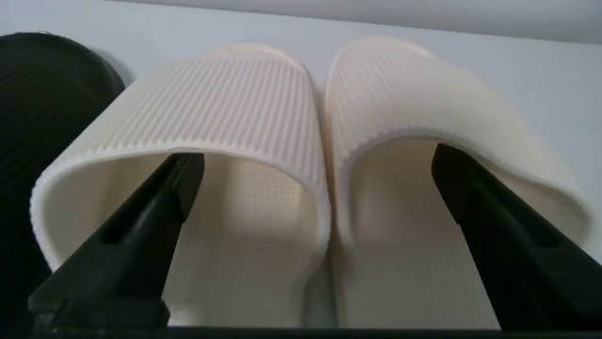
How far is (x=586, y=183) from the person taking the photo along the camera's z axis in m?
0.216

